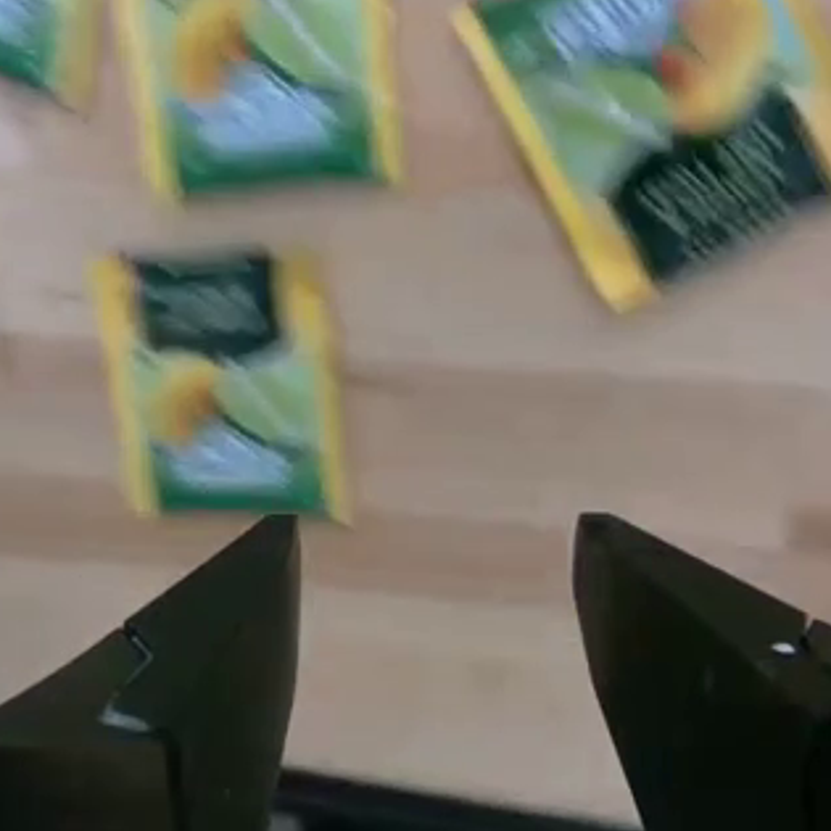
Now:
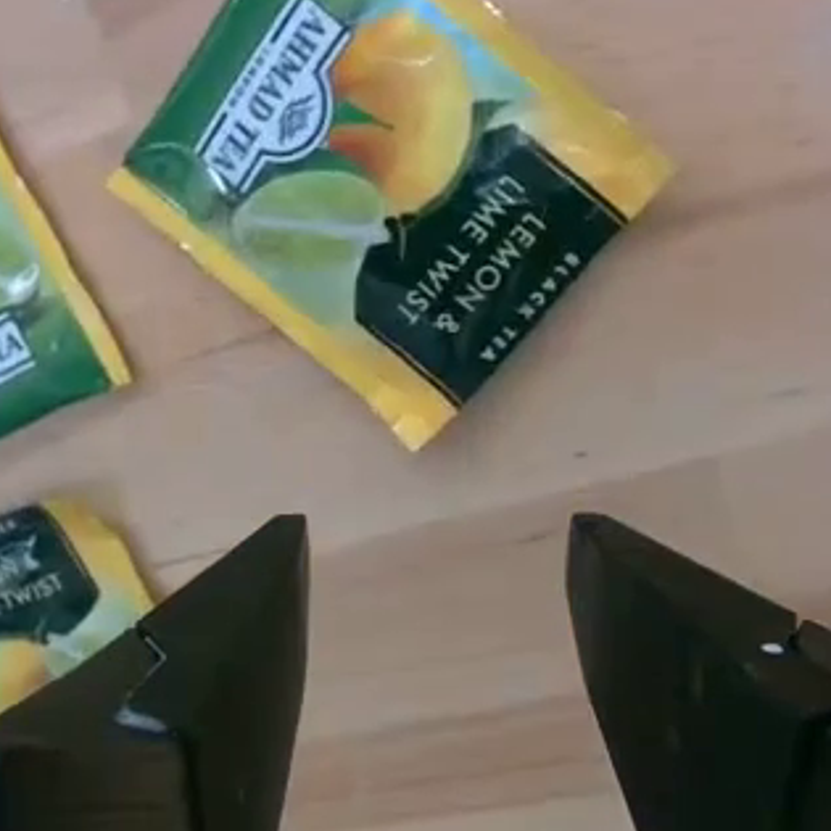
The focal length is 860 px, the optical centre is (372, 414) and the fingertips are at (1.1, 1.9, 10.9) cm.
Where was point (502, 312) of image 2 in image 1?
[718, 229]
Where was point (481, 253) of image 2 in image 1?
[723, 178]
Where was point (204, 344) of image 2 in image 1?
[471, 173]
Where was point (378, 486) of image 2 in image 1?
[558, 332]
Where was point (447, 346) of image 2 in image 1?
[667, 240]
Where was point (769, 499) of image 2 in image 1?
out of view
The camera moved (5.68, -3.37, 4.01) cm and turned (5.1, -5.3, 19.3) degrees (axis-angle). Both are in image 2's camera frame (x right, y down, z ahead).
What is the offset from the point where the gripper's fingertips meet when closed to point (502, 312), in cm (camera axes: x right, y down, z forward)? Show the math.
Match in image 1: (718, 229)
Lens distortion: small
Without the rotation = (718, 229) rotated by (-5.1, 5.3, -19.3) degrees = (733, 182)
Parallax in x = 733 − 502 = 231 px
Pixels from centre = 733 − 372 = 361 px
Depth = (focal length × move right − pixels from centre × move ahead) ÷ parallax = (860 × 5.68 − 361 × 4.01) ÷ 231 = (4884.8 − 1447.61) ÷ 231 = 3437.19 ÷ 231 = 14.9 cm
Right of the camera = (x − centre x) × depth ÷ focal length = (502 − 372) × 14.9 ÷ 860 = 2.3 cm
Down from the camera = (y − centre y) × depth ÷ focal length = (312 − 414) × 14.9 ÷ 860 = -1.8 cm
Offset = (right, down, depth) − fingertips = (2.3, -1.8, 14.9) − (1.1, 1.9, 10.9) = (1.2, -3.7, 4.0) cm
Would the fingertips close on that exact spot? no
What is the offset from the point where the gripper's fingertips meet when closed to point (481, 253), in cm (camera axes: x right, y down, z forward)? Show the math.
Match in image 1: (723, 178)
Lens distortion: small
Without the rotation = (723, 178) rotated by (-5.1, 5.3, -19.3) degrees = (719, 134)
Parallax in x = 719 − 481 = 238 px
Pixels from centre = 719 − 372 = 347 px
Depth = (focal length × move right − pixels from centre × move ahead) ÷ parallax = (860 × 5.68 − 347 × 4.01) ÷ 238 = (4884.8 − 1391.47) ÷ 238 = 3493.33 ÷ 238 = 14.7 cm
Right of the camera = (x − centre x) × depth ÷ focal length = (481 − 372) × 14.7 ÷ 860 = 1.9 cm
Down from the camera = (y − centre y) × depth ÷ focal length = (253 − 414) × 14.7 ÷ 860 = -2.8 cm
Offset = (right, down, depth) − fingertips = (1.9, -2.8, 14.7) − (1.1, 1.9, 10.9) = (0.8, -4.7, 3.8) cm
Would the fingertips close on that exact spot? no
